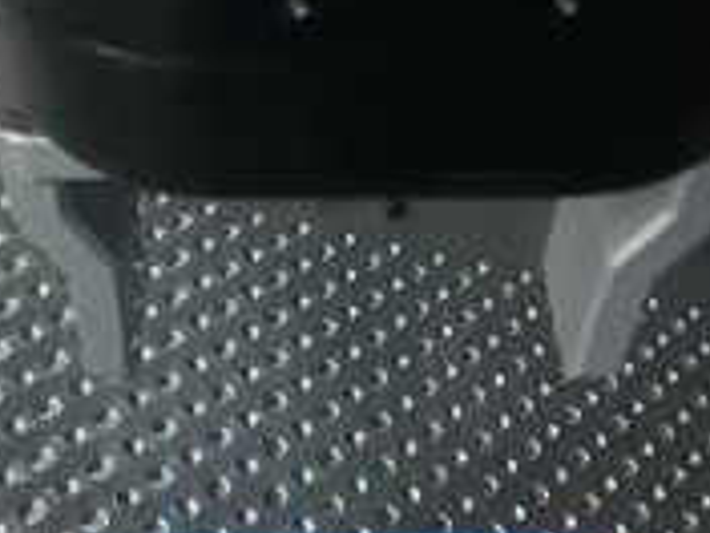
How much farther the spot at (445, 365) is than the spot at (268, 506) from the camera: 2.8 inches.
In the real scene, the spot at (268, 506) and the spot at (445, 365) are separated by 4.1 inches, point to point.
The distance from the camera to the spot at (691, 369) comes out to 20.8 inches.
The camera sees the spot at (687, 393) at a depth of 20.3 inches.
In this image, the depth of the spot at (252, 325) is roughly 18.2 inches.
